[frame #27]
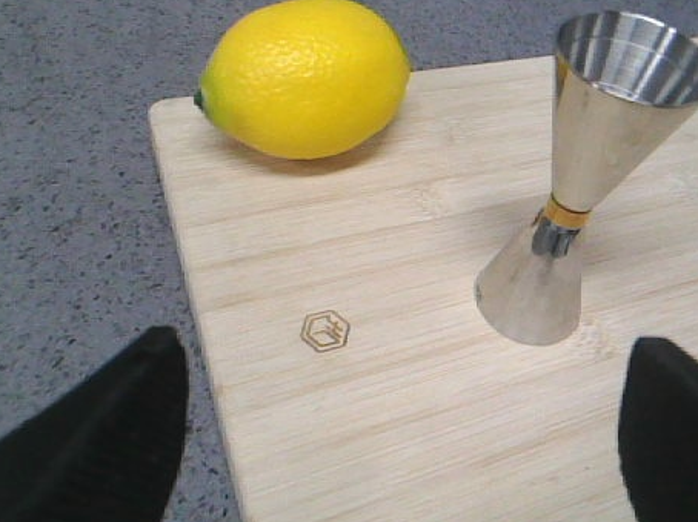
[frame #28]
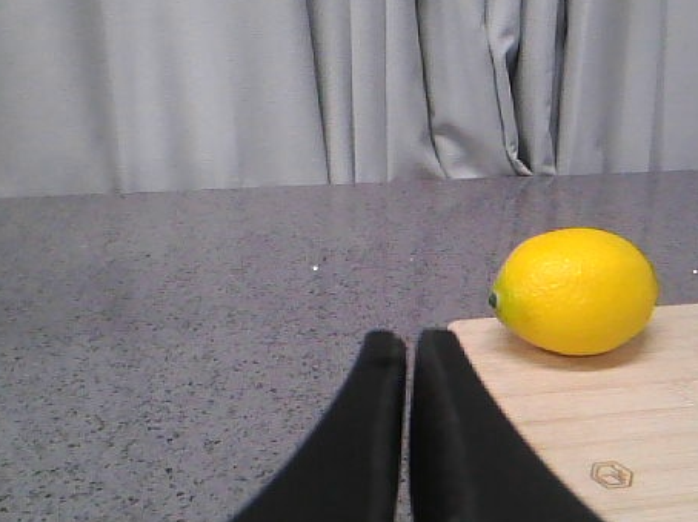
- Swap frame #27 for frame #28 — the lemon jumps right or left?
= right
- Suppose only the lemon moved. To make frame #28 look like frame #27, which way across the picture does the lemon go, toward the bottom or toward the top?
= toward the top
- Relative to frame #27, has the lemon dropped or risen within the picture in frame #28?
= dropped
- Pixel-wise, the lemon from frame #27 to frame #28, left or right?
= right
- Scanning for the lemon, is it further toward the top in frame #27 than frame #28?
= yes
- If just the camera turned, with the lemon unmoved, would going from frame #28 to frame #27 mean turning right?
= yes
